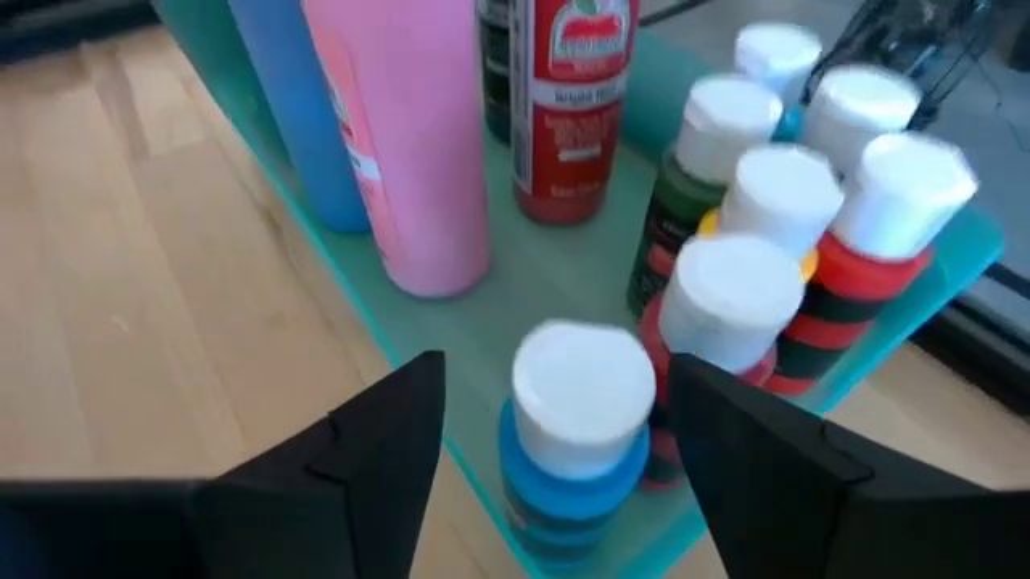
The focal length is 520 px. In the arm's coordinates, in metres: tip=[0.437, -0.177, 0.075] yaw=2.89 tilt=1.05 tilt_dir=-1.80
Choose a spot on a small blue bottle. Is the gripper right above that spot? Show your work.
Small blue bottle: at (573, 459)
Going straight down, the gripper lands at: (563, 374)
Error right in the image: about 0.002 m
Error up in the image: about -0.018 m
Image right, in the arm's axes = (cos(yaw), sin(yaw)) = (cos(2.89), sin(2.89)) = (-0.969, 0.249)
Image up, in the arm's axes = (-sin(yaw), cos(yaw)) = (-0.249, -0.969)
Move = error right * image right + error up * image up = 0.002 * (-0.969, 0.249) + (-0.018) * (-0.249, -0.969) = (0.003, 0.018) m
Goal = tip + move = (0.437, -0.177) + (0.003, 0.018) = (0.440, -0.159) m
Length of the move = sqrt(0.003^2 + 0.018^2) = 0.018 m
Lined up (within 0.02 m)? 0.018 < 0.02, so yes
